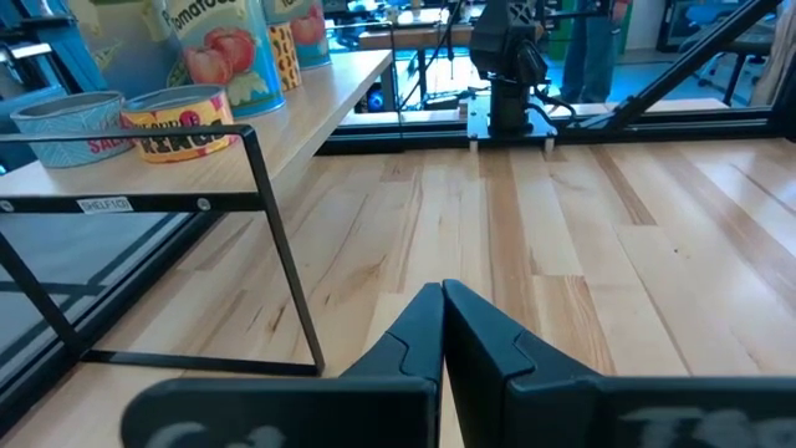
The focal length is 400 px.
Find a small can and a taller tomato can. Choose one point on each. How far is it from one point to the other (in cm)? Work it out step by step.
Small can: pixel (280, 32), depth ≈ 35.8 cm
Taller tomato can: pixel (219, 25), depth ≈ 28.2 cm
Gap across the image ≈ 3.7 cm
Depth gap = 35.8 - 28.2 = 7.6 cm
Total distance = √(gap across the image² + depth gap²) = √(3.7² + 7.6²) = 8.5 cm
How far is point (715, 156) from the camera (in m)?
0.509
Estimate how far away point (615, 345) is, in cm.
28.2
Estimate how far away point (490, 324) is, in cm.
7.8
